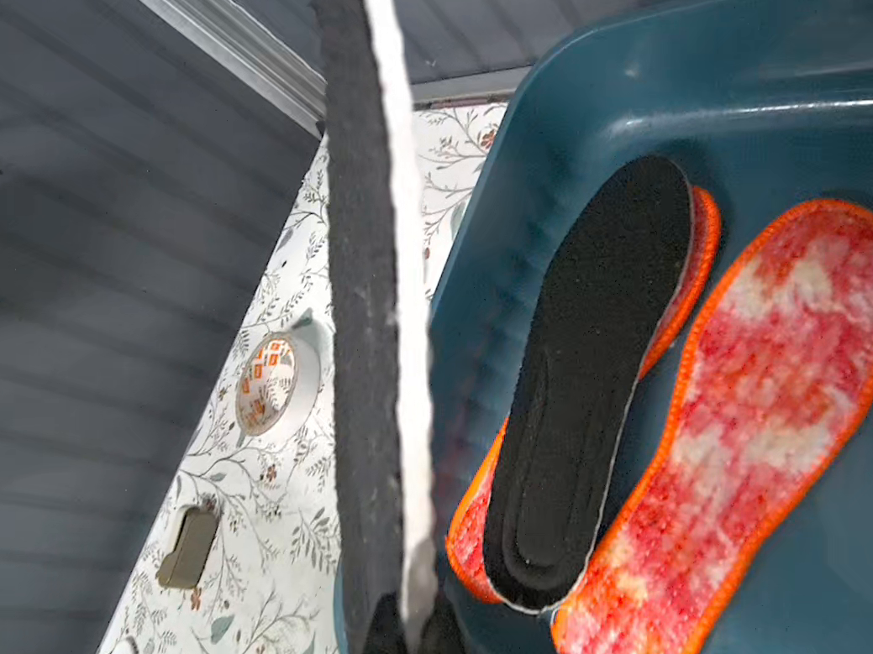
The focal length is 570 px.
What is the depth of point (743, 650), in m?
0.230
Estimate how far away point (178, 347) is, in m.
0.654
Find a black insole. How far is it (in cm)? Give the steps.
Pixel: (610, 282)
Opposite edges: (508, 601), (651, 156)
Span in the image = sqrt((651 - 508)^2 + (601 - 156)^2) = 467 px
Physical span: about 23.5 cm
Distance from the camera = focal length * physical span / span in the image = 570 * 23.5 / 467 = 28.7 cm
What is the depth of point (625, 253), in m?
0.307
